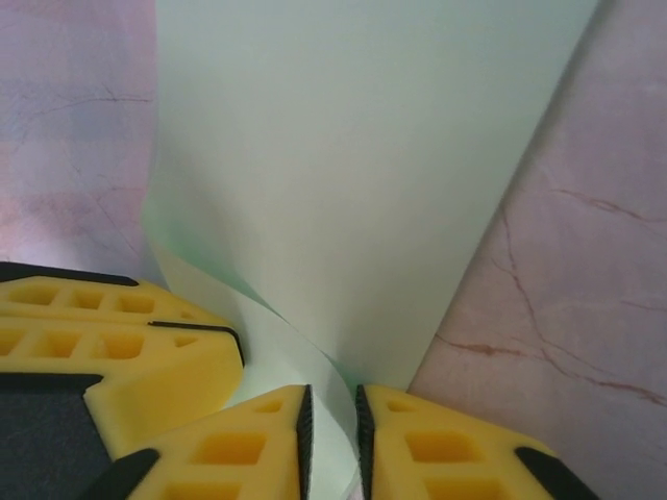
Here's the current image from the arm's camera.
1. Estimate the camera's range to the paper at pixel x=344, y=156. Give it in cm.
Approximately 8.2 cm.
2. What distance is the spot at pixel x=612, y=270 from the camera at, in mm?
Approximately 60 mm.
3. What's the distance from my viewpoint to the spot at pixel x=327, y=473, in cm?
Approximately 10.6 cm.
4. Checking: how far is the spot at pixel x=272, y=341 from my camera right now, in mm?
Approximately 107 mm.
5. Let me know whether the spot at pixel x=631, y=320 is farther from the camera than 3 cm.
Yes.
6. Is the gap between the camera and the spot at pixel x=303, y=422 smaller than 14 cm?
Yes.
